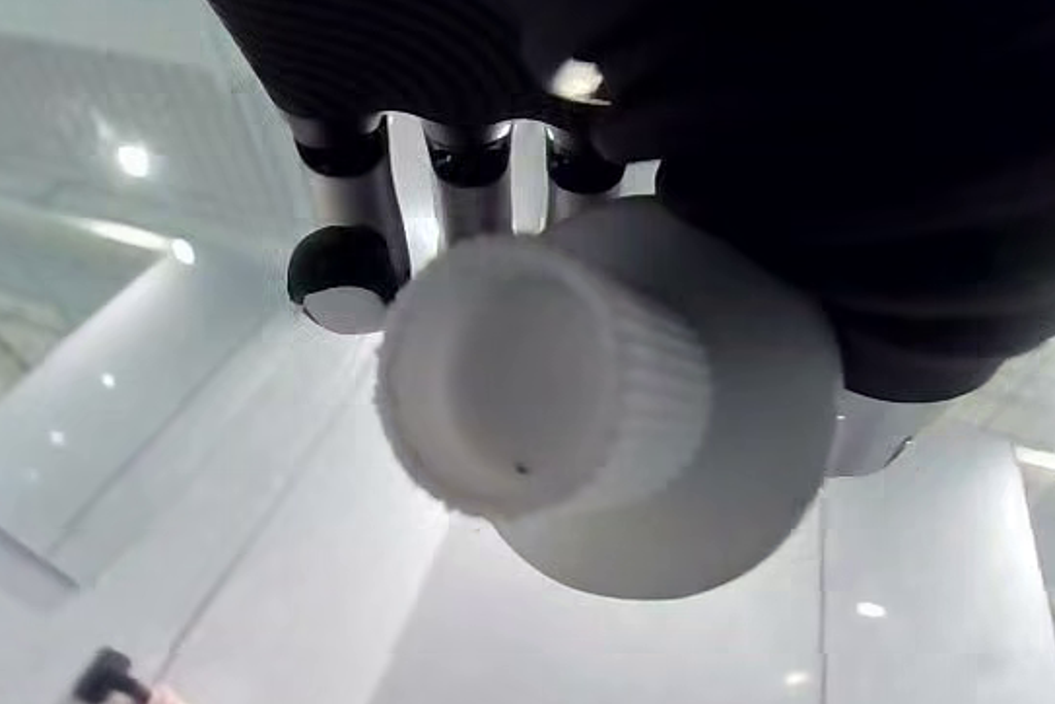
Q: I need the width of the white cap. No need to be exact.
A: ~6 cm
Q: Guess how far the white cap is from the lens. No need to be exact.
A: ~6 cm
